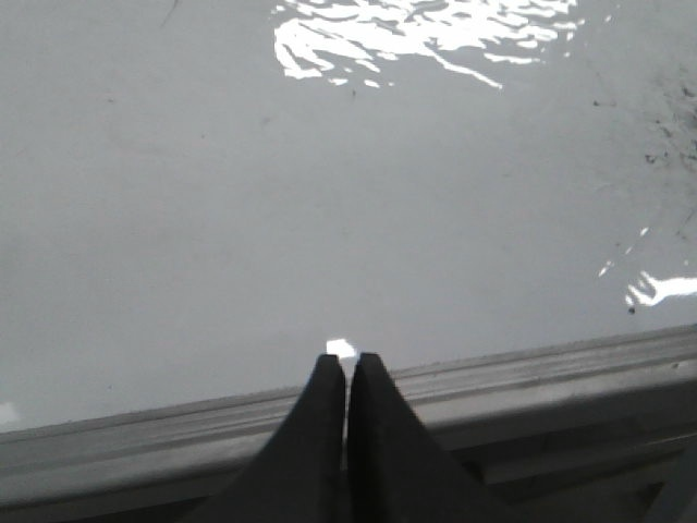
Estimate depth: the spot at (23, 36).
6.6 inches
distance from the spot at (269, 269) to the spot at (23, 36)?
4.1 inches
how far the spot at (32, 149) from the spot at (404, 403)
5.5 inches
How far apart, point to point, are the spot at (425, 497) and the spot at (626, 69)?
7.5 inches
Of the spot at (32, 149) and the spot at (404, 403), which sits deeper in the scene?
The spot at (32, 149)
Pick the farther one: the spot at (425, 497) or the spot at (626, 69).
The spot at (626, 69)
